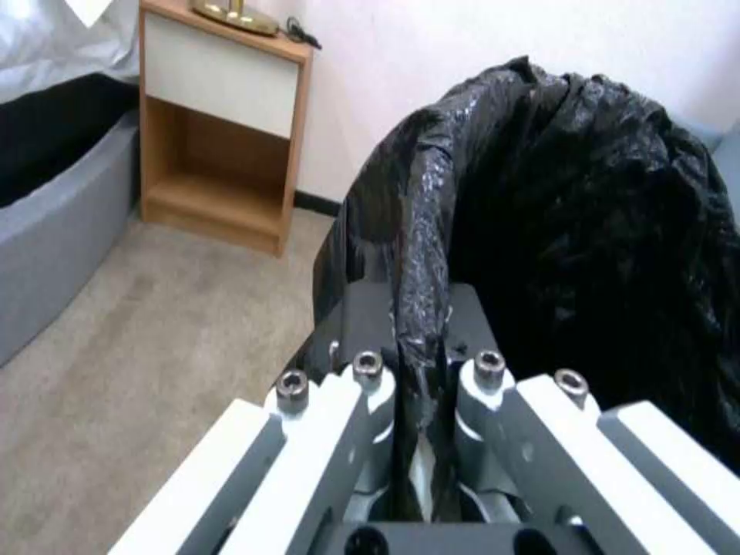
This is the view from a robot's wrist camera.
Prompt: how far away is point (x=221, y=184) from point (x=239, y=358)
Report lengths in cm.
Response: 58.2

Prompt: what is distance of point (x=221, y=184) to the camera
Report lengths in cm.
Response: 123.0

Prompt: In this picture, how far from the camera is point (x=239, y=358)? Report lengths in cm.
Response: 82.0

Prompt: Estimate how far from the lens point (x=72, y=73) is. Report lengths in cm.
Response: 72.4

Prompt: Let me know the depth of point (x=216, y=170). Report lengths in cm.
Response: 129.1

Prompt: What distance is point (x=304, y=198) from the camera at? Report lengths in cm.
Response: 141.1

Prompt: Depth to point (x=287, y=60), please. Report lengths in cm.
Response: 94.3

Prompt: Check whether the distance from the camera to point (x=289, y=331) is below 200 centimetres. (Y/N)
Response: Y.

